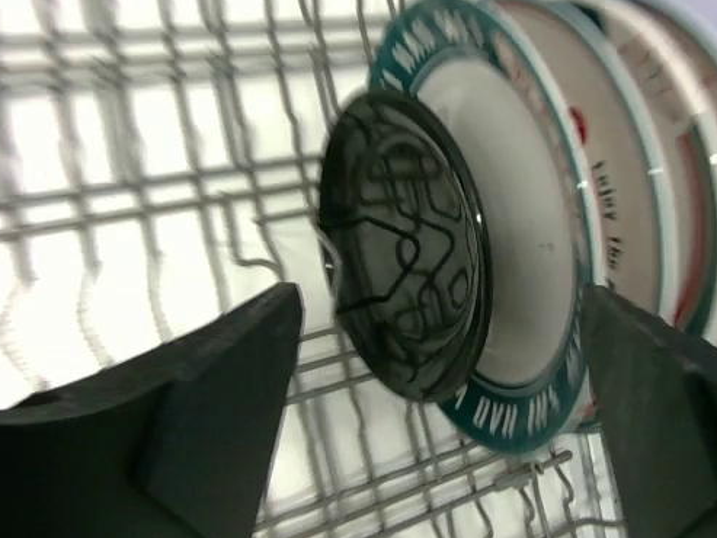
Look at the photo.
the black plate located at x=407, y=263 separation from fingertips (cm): 11.3
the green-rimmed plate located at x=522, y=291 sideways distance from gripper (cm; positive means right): 3.3
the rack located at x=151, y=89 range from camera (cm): 31.5
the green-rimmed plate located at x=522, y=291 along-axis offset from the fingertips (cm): 4.3
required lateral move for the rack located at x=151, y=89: left
